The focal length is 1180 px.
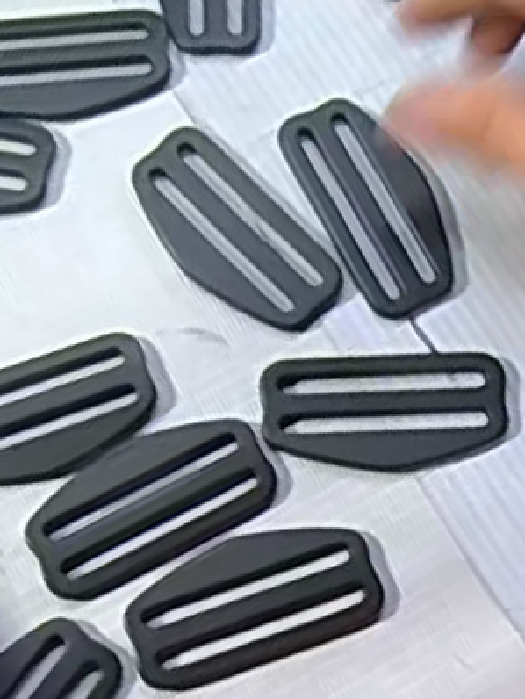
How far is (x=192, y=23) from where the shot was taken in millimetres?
323

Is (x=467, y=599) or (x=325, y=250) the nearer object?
(x=467, y=599)

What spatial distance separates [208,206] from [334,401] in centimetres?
6.0

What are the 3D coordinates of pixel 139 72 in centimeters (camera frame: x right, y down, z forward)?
(-3.2, -7.1, 31.8)

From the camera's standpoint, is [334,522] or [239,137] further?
[239,137]

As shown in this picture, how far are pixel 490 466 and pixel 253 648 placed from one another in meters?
0.073

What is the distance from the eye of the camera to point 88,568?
274 millimetres

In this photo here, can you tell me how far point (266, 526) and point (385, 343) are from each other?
0.181 ft

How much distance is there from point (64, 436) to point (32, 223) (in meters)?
0.057

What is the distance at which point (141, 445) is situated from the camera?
28.6 centimetres

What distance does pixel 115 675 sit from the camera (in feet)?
0.873

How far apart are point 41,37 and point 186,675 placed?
0.171 meters

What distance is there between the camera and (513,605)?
275mm

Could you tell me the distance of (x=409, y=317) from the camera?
0.298m

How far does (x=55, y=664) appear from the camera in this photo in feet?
0.874

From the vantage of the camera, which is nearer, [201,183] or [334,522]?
[334,522]

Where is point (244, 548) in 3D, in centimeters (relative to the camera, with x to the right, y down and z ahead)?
(-0.4, 4.7, 27.7)

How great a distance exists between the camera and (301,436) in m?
0.287

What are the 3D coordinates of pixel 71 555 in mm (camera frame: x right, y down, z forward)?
(-45, 48, 273)

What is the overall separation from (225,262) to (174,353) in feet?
0.089

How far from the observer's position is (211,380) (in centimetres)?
29.1
